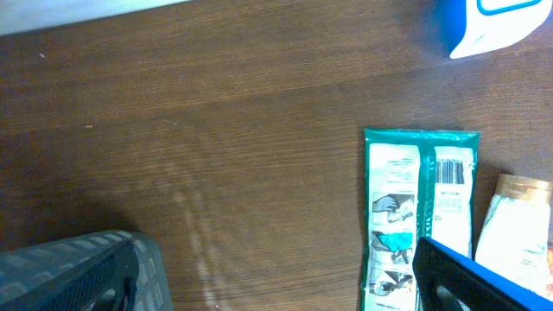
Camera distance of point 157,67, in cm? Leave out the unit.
39.4
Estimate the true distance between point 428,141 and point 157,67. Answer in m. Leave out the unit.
0.376
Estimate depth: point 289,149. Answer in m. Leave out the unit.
0.376
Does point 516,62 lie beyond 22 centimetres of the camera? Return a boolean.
True
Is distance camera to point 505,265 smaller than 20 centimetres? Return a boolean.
False
